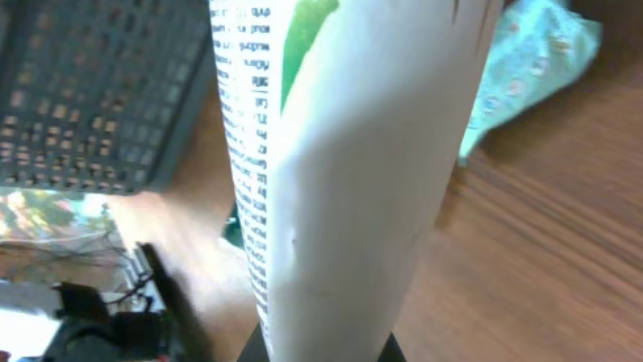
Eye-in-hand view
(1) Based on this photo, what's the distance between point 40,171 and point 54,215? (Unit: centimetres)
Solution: around 220.7 centimetres
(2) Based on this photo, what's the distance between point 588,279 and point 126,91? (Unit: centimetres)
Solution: around 58.9 centimetres
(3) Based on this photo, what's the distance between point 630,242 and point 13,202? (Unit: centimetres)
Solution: around 289.3 centimetres
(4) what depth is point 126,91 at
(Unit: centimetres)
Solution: around 60.3 centimetres
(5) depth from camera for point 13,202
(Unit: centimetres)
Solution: around 239.4 centimetres
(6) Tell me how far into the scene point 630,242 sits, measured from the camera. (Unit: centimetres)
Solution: around 24.7 centimetres
